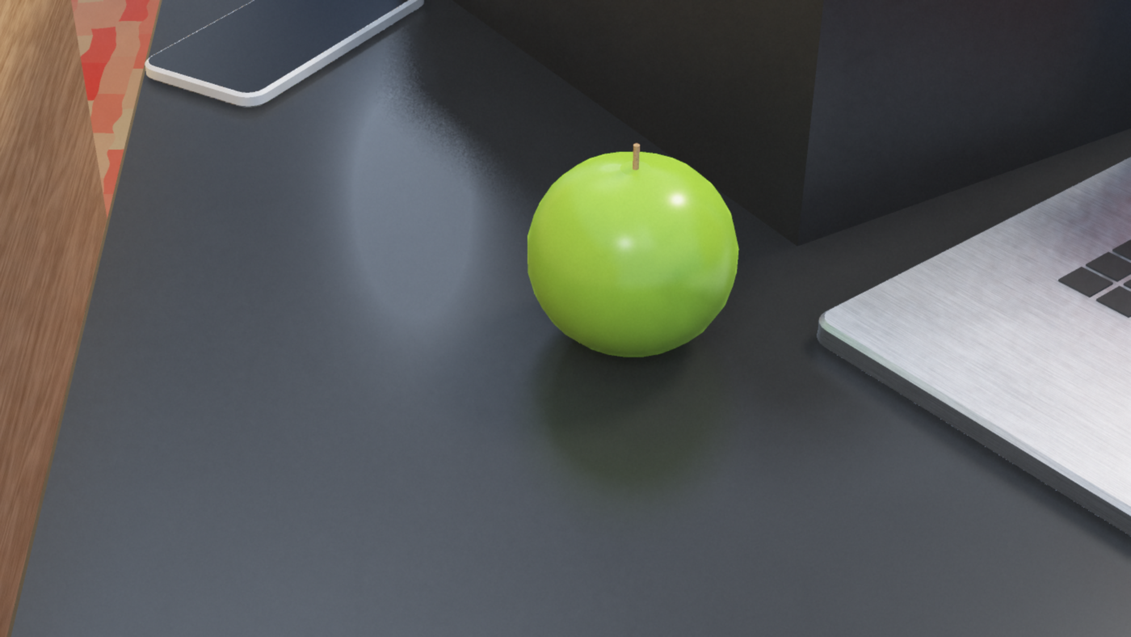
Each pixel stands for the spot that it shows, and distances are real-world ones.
Measured point to point, pixel (982, 136) and pixel (1015, 201) are 34 mm apart.
In this photo, of pixel (663, 36) and pixel (615, 303), the one closer to the camera is pixel (615, 303).
Straight-line distance, pixel (877, 437) to pixel (1106, 319): 120 mm.
Straight-line distance, pixel (663, 36) to pixel (615, 303): 203 mm.
Of pixel (590, 331) and pixel (1015, 201), the more distant from the viewpoint is pixel (1015, 201).
The camera depth at pixel (982, 136) is 780 mm.
The estimated depth of pixel (877, 437) from the camera is 634 mm.
From where the picture was taken, pixel (1106, 319) is about 680 mm away.
